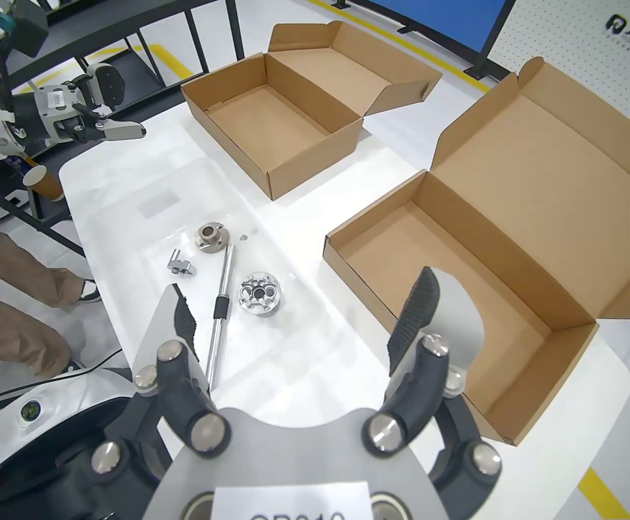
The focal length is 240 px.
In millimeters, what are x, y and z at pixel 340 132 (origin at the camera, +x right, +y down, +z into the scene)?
(56, -216, 424)

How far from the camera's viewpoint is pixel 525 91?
37.7 centimetres

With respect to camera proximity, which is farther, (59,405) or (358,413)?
(59,405)

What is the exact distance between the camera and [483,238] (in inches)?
14.05

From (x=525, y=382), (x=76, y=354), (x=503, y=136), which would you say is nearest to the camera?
(x=525, y=382)

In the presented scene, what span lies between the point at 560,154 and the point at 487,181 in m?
0.14

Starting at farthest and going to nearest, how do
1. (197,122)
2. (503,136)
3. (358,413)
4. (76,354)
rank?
(76,354), (197,122), (503,136), (358,413)

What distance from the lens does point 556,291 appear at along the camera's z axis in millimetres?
301

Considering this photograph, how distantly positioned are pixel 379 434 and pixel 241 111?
2.040 feet

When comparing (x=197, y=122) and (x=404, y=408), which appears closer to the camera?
(x=404, y=408)

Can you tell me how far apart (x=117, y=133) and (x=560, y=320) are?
0.68m

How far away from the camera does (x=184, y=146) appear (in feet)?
1.58

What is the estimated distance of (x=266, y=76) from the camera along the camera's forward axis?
22.14 inches

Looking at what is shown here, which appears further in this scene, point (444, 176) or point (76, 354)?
point (76, 354)

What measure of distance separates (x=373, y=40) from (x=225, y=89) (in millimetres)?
363

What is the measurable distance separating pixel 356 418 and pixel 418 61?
656 mm

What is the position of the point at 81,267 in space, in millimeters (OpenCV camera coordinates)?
(-1172, 80, 1161)

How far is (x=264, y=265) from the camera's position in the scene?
0.39 m

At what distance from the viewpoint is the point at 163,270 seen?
0.38 m

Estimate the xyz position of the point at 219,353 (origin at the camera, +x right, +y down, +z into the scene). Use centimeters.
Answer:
(-12.6, 14.3, 32.9)

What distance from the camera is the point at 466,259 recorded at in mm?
382

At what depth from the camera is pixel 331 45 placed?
588 millimetres

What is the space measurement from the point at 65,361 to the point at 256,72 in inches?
47.53
